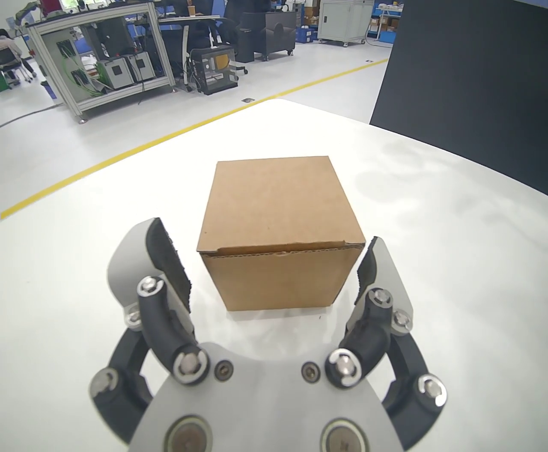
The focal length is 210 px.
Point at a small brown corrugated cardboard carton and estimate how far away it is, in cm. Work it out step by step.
Position in the image: (282, 239)
Edge pixels: (199, 237), (360, 229)
Size in the image = √((360 − 199)² + (237 − 229)²) = 161 px
Actual size ≈ 8.0 cm
Distance from the camera = focal length × actual size ÷ size in the image = 210 × 8.0 ÷ 161 = 10.4 cm
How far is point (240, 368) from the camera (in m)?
0.059
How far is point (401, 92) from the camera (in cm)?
73.4
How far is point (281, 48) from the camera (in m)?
3.793
